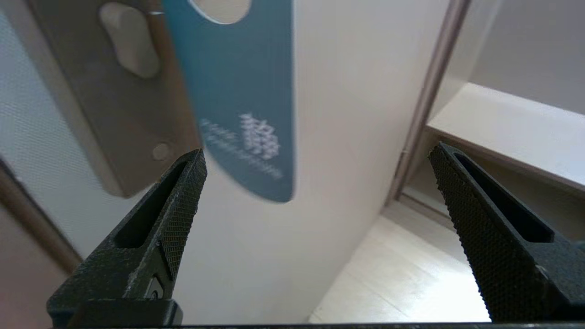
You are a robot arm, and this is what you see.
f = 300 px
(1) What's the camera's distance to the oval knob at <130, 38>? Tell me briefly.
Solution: Maybe 0.179 m.
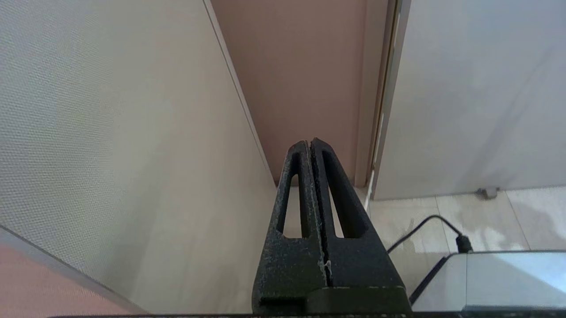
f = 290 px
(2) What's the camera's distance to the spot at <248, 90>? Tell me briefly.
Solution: Maybe 0.671 m.
